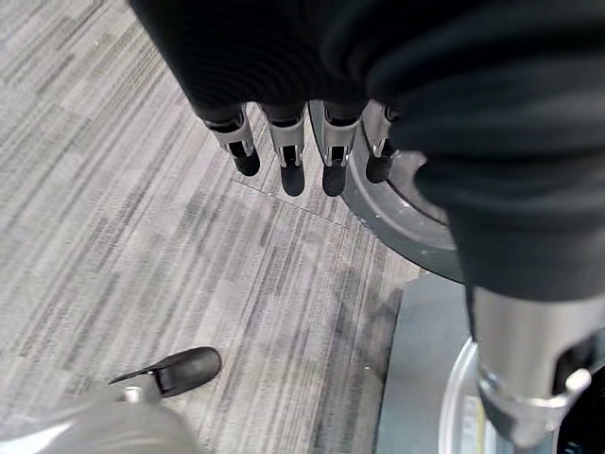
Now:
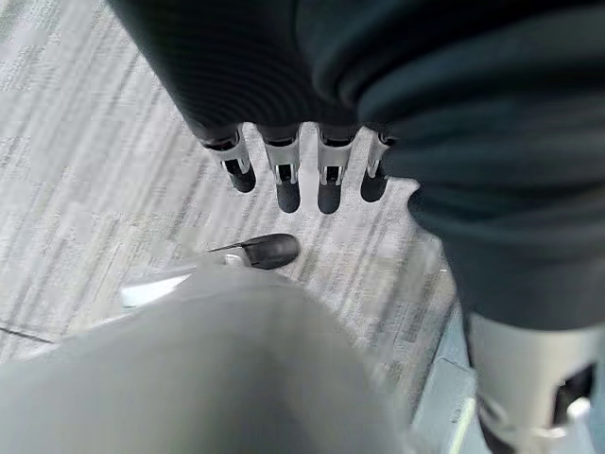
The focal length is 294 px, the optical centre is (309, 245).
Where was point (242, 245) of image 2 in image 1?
[153, 369]
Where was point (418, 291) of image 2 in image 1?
[347, 394]
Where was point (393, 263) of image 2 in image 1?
[320, 366]
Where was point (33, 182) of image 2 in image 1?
out of view
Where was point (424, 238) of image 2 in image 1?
[347, 337]
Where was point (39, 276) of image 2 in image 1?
out of view
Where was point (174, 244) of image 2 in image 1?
[71, 374]
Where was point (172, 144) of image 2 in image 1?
[81, 260]
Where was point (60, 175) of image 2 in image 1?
out of view
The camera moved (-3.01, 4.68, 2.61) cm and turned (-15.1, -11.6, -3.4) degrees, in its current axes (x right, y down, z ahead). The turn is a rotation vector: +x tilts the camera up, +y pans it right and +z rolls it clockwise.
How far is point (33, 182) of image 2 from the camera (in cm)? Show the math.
Match in image 1: out of view, so can't triangulate
Depth by eye ≈ 50.6 cm
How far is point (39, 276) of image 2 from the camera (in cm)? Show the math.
Match in image 1: out of view, so can't triangulate
Depth by eye ≈ 50.6 cm
